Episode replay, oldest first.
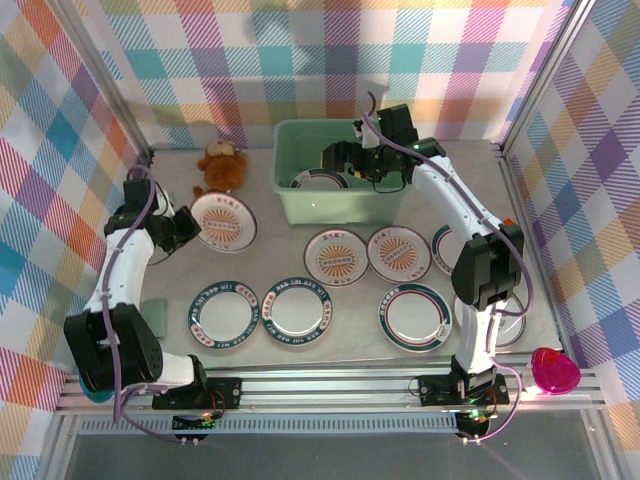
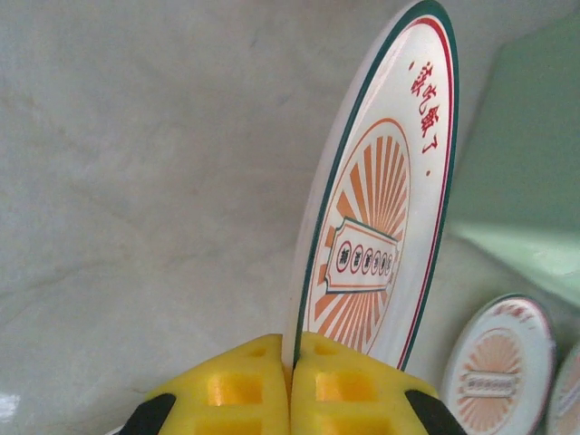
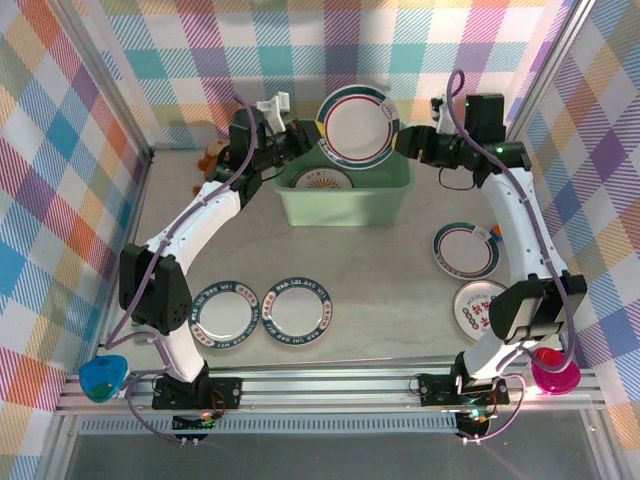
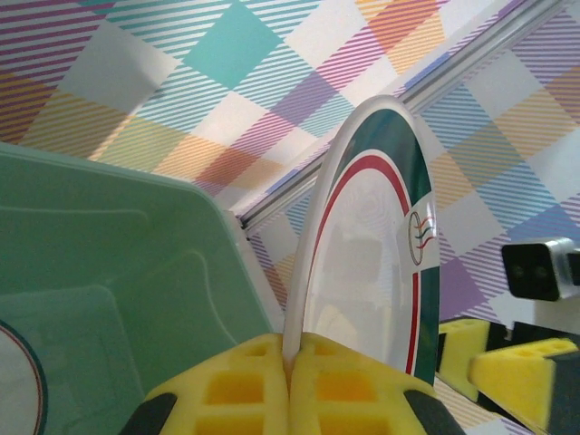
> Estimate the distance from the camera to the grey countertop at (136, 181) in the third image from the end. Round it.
20 cm
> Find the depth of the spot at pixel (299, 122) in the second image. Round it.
25 cm
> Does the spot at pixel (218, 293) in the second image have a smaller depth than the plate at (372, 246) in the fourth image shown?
no
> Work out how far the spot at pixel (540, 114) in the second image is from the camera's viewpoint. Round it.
28 cm
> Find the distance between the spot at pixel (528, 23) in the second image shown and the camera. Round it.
36 cm
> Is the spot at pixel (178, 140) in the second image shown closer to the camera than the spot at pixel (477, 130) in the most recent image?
yes
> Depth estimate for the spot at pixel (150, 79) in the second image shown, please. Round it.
20 cm
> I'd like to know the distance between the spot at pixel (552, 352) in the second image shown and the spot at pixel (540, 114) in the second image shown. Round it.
28 cm
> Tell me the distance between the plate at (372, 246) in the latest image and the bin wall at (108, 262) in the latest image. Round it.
34 cm
